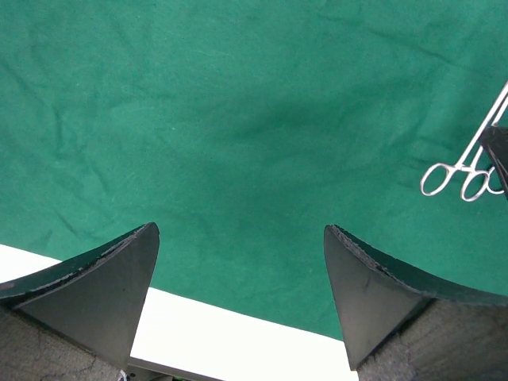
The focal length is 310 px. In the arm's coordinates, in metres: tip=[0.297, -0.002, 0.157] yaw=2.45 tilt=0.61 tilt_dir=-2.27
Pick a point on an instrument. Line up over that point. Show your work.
Instrument: pixel (500, 106)
Where the gripper would land: (247, 170)
Error right in the picture ≈ 0.214 m
Error up in the picture ≈ 0.059 m
Picture right, in the arm's axes = (cos(yaw), sin(yaw)) = (cos(2.45), sin(2.45)) = (-0.770, 0.638)
Picture up, in the arm's axes = (-sin(yaw), cos(yaw)) = (-0.638, -0.770)
Move = error right × picture right + error up × picture up = 0.214 × (-0.770, 0.638) + 0.059 × (-0.638, -0.770) = (-0.202, 0.091) m
New position = tip + move = (0.297, -0.002) + (-0.202, 0.091) = (0.095, 0.089) m
Distance to move = √((-0.202)² + 0.091²) = 0.222 m
Lined up to begin with (within 0.02 m)? 0.222 ≥ 0.02, so no
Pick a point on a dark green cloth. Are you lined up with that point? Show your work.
Dark green cloth: pixel (244, 125)
Where the gripper would land: (247, 170)
Error right in the picture ≈ -0.004 m
Error up in the picture ≈ 0.041 m
Picture right, in the arm's axes = (cos(yaw), sin(yaw)) = (cos(2.45), sin(2.45)) = (-0.770, 0.638)
Picture up, in the arm's axes = (-sin(yaw), cos(yaw)) = (-0.638, -0.770)
Move = error right × picture right + error up × picture up = -0.004 × (-0.770, 0.638) + 0.041 × (-0.638, -0.770) = (-0.023, -0.034) m
New position = tip + move = (0.297, -0.002) + (-0.023, -0.034) = (0.274, -0.036) m
Distance to move = √((-0.023)² + (-0.034)²) = 0.041 m
Lined up (within 0.02 m)? 0.041 ≥ 0.02, so no
